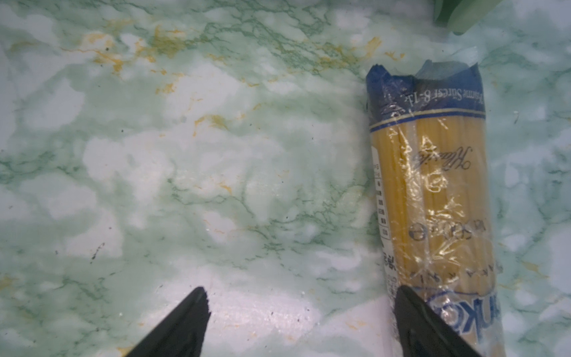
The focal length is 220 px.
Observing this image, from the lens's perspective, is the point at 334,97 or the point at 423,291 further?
the point at 334,97

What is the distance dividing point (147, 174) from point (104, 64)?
0.074 meters

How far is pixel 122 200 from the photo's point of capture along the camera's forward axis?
0.504 ft

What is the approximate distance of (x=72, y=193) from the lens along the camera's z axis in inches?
6.09

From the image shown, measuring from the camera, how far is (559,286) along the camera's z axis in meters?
0.145

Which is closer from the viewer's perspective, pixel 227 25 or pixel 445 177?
pixel 445 177

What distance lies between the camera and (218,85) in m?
0.151

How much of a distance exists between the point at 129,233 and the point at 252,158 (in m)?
0.092

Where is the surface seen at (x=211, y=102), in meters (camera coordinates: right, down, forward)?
(-0.049, -0.048, 0.151)

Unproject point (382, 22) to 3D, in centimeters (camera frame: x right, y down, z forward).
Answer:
(6.7, -10.1, 14.7)

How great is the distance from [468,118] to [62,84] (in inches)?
9.86

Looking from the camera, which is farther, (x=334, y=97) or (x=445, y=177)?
(x=334, y=97)

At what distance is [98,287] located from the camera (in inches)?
6.09

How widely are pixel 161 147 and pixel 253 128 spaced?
0.062 m

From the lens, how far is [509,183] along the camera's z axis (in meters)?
0.146

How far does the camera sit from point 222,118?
15.1 cm

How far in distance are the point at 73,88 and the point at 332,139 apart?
0.568ft

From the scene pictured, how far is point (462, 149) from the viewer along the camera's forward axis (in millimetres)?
113

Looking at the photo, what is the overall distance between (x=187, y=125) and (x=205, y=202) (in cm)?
5.0

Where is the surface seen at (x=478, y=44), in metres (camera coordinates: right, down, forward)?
(0.135, -0.089, 0.145)

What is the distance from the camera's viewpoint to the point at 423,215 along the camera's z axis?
0.117 meters
